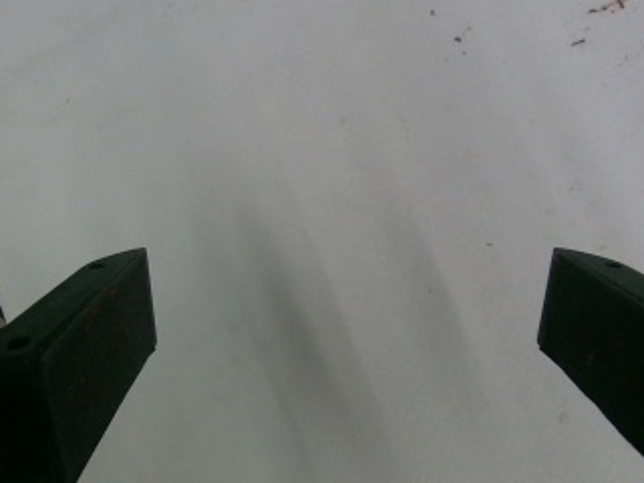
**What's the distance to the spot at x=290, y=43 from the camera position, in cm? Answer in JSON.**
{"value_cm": 15.8}

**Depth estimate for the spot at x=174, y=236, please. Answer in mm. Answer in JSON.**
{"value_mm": 155}

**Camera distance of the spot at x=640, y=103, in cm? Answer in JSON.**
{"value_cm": 15.4}

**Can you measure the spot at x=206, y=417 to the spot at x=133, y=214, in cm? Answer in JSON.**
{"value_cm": 7.7}

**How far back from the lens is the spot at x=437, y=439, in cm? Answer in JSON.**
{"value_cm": 14.7}

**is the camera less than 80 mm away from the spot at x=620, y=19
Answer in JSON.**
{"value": false}

